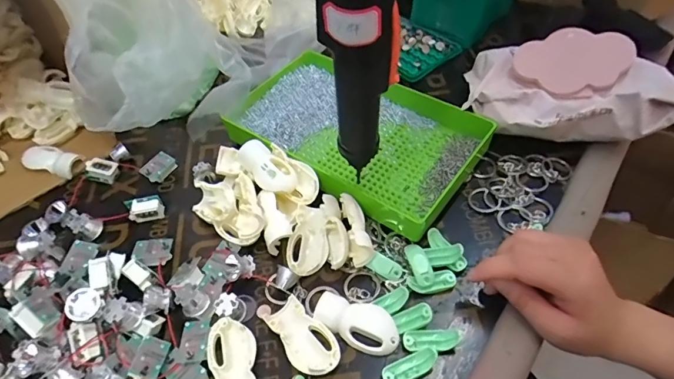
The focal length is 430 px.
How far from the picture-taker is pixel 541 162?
430 millimetres

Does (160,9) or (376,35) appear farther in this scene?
(160,9)

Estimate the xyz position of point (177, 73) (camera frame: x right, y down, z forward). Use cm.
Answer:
(-15.1, -11.0, 40.9)

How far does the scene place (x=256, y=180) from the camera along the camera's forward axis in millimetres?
397

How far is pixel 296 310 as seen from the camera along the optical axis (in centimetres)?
33.9

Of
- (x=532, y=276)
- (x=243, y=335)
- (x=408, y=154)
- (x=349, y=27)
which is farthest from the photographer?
(x=408, y=154)

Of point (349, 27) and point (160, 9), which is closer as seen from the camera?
point (349, 27)

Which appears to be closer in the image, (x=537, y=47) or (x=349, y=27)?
(x=349, y=27)

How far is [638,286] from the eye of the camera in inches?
38.16

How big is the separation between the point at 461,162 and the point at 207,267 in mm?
251

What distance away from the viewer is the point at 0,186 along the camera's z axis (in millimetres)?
451

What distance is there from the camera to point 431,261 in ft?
1.18

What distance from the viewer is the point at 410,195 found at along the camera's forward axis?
40.5 centimetres

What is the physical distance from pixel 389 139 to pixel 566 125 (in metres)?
0.17

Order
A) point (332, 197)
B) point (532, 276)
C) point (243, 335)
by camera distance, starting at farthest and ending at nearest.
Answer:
1. point (332, 197)
2. point (243, 335)
3. point (532, 276)

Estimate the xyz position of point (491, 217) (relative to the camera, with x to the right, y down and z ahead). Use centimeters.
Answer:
(14.2, 2.6, 39.7)

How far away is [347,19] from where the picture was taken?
0.799ft

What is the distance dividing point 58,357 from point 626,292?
3.644 feet

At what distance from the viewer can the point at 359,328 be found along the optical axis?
0.33m

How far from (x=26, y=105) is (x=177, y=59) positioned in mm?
211

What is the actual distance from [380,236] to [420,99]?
6.42 inches

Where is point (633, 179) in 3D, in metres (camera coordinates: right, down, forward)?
(0.669, -0.022, 0.974)

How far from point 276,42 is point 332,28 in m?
0.26
